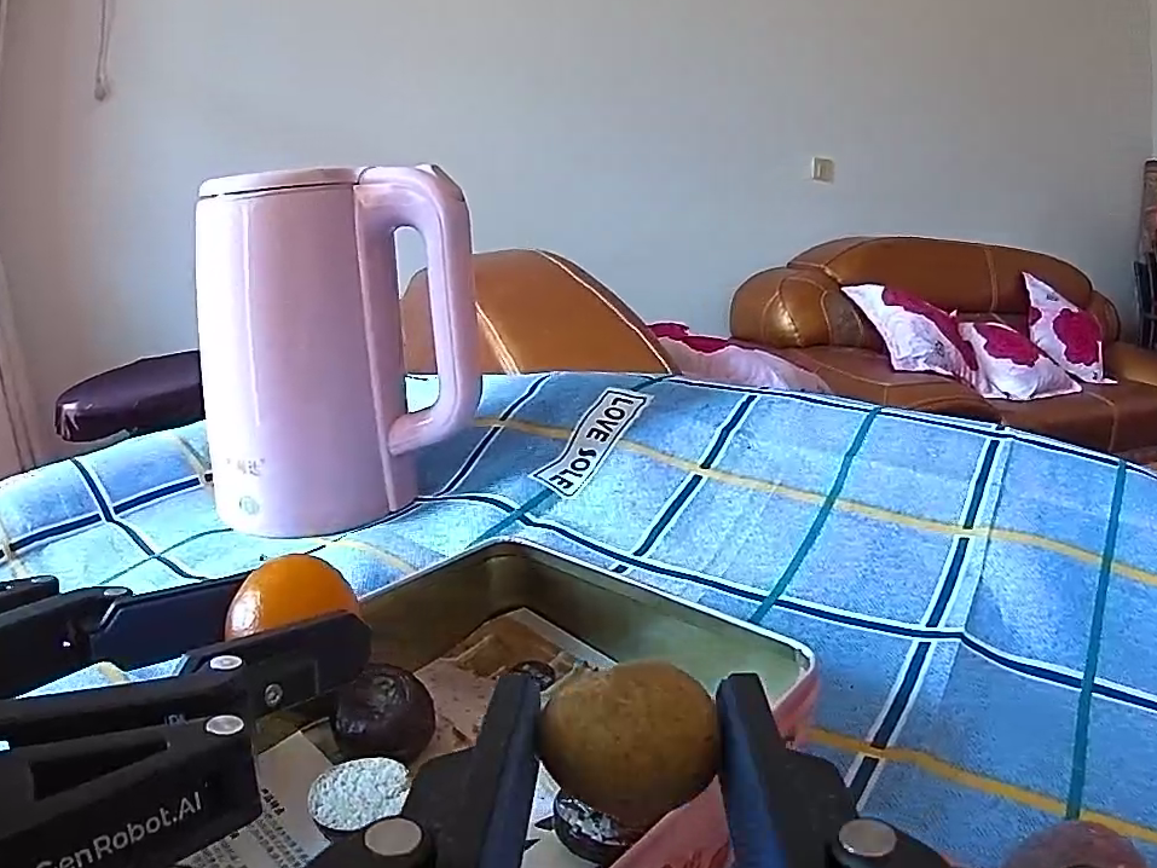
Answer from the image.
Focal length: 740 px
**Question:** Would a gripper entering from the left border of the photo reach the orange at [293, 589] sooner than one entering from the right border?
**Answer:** yes

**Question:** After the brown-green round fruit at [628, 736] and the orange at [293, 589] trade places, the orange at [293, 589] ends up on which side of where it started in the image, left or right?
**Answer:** right

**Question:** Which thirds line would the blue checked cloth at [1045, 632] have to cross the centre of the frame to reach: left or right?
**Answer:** left

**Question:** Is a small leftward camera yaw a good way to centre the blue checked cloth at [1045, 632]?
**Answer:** no

